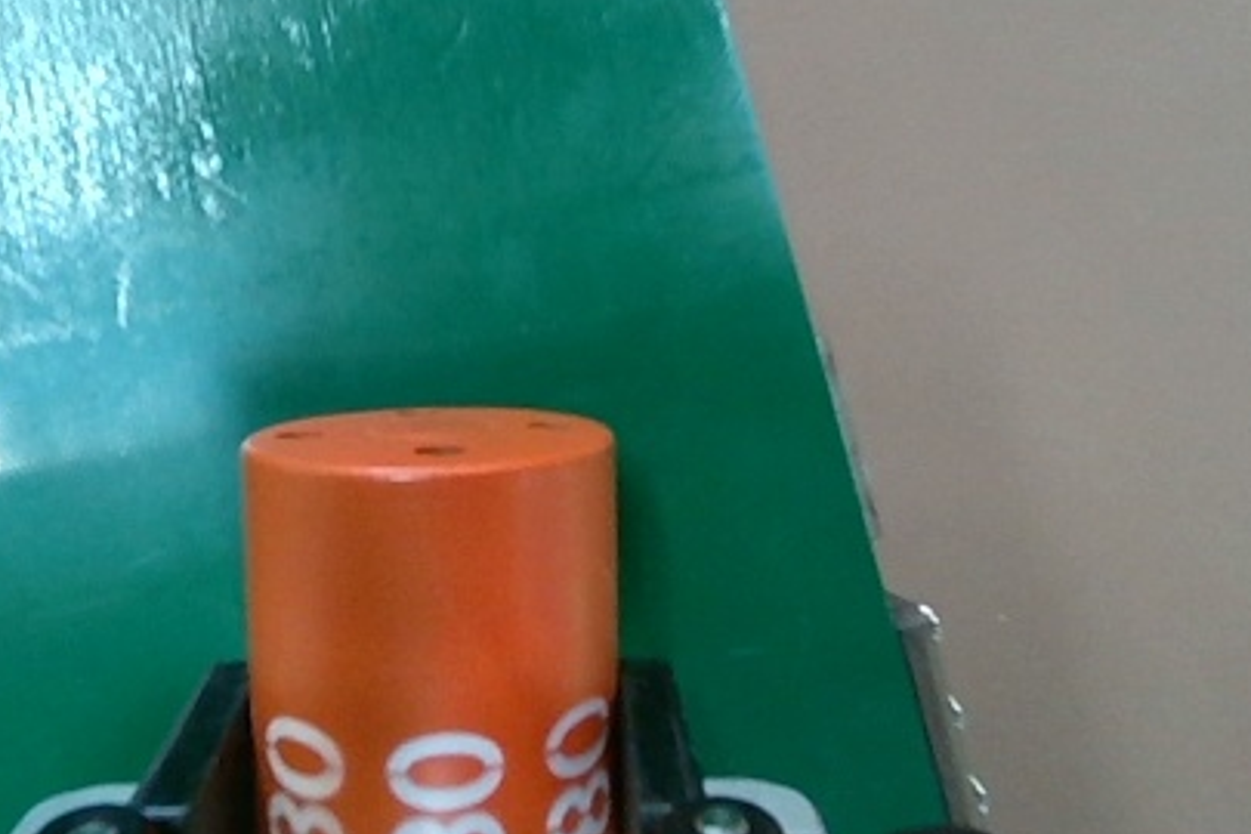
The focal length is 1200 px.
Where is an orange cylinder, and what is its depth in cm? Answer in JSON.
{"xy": [427, 545], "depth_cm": 12.2}
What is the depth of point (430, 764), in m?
0.123
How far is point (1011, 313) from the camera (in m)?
0.263
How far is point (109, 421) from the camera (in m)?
0.176
